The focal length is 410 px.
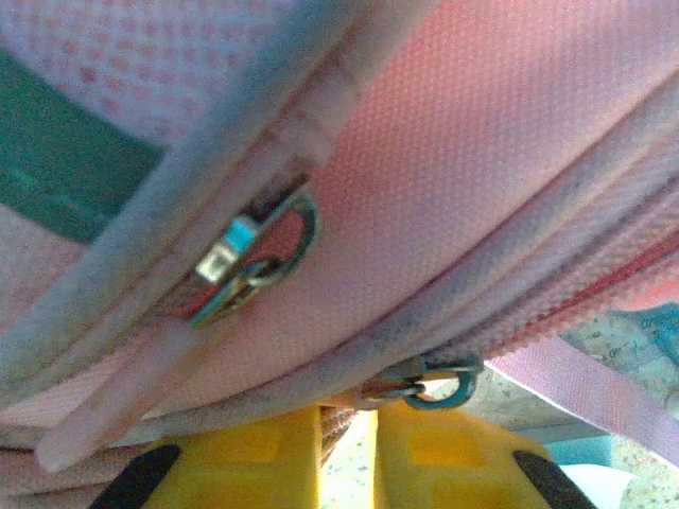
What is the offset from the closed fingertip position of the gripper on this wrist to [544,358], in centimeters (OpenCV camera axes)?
(7.4, 0.4, 5.8)

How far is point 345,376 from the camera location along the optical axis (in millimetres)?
62

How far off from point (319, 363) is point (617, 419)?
0.15 m

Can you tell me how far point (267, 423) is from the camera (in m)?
0.07

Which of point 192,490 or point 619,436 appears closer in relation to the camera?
point 192,490

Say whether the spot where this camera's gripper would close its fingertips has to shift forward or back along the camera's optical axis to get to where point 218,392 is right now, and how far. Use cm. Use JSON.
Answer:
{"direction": "back", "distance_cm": 2.7}

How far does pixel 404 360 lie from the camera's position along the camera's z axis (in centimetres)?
6.6

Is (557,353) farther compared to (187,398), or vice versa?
(557,353)

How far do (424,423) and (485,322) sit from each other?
0.072 feet

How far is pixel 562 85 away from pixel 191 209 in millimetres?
46

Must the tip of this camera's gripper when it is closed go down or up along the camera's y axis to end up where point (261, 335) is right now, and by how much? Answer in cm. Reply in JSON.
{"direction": "up", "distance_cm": 2.2}

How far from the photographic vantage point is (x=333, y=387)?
2.47 inches

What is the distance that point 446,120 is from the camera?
5.3 cm

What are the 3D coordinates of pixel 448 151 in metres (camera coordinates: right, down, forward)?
(0.014, -0.013, 0.054)

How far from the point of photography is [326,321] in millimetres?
61

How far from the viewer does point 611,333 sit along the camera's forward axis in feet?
0.53

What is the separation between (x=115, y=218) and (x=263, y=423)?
4.3 cm

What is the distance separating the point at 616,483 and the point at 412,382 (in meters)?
0.15

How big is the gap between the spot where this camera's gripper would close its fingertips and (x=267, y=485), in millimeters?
39

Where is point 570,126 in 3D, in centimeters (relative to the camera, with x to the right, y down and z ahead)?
(2.8, -1.6, 5.0)

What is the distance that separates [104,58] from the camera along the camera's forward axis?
4.3 cm

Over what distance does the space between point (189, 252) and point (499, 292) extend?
4.3 centimetres

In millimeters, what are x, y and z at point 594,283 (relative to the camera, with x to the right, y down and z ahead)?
(37, 4, 59)

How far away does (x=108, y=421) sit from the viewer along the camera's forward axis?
59mm

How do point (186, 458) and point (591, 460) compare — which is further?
point (591, 460)
